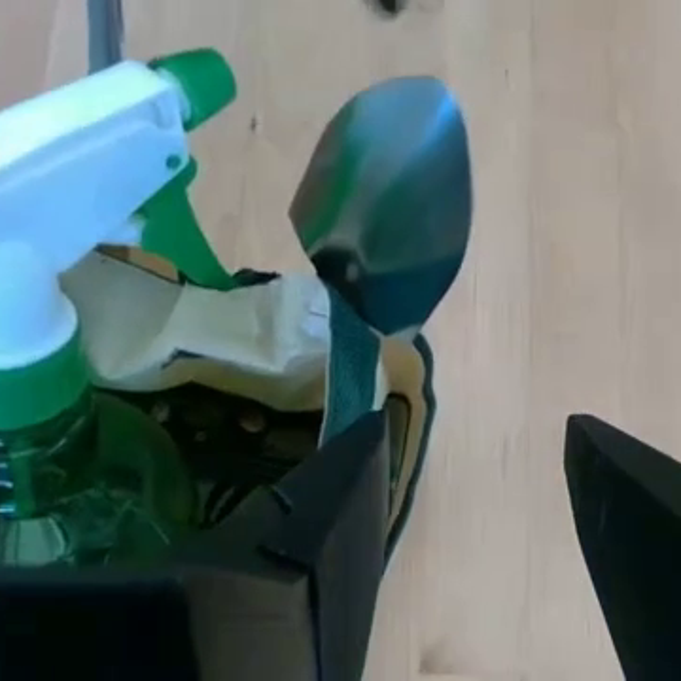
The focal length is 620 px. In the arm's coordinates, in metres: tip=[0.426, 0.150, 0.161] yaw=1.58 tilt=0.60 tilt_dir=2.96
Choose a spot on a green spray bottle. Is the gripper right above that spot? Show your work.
Green spray bottle: pixel (4, 379)
Spot straight below the gripper: (401, 464)
Gap right in the image ≈ -0.093 m
Gap up in the image ≈ 0.012 m
Image right, in the arm's axes = (cos(yaw), sin(yaw)) = (cos(1.58), sin(1.58)) = (-0.009, 1.000)
Image up, in the arm's axes = (-sin(yaw), cos(yaw)) = (-1.000, -0.009)
Move = gap right × image right + gap up × image up = -0.093 × (-0.009, 1.000) + 0.012 × (-1.000, -0.009) = (-0.011, -0.093) m
Goal = tip + move = (0.426, 0.150) + (-0.011, -0.093) = (0.415, 0.057) m
Distance to move = √((-0.011)² + (-0.093)²) = 0.094 m
Lined up (within 0.02 m)? 0.094 ≥ 0.02, so no
